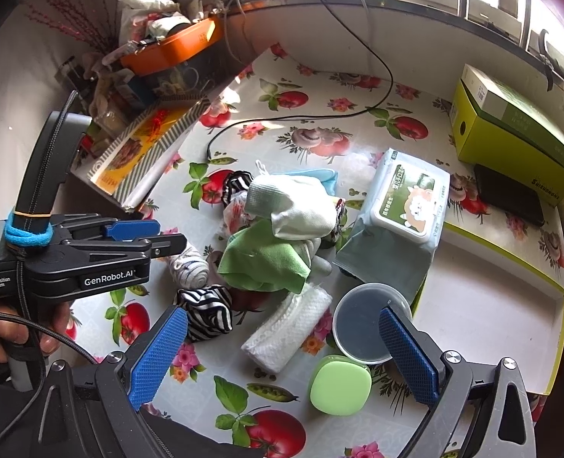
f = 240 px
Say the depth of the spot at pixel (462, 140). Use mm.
283 mm

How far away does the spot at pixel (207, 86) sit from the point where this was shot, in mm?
546 mm

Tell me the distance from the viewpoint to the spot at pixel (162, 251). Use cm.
17.2 cm

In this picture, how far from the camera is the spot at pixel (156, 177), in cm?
43.7 cm

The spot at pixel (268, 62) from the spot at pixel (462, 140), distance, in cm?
44.3 cm

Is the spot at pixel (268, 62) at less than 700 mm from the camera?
Yes

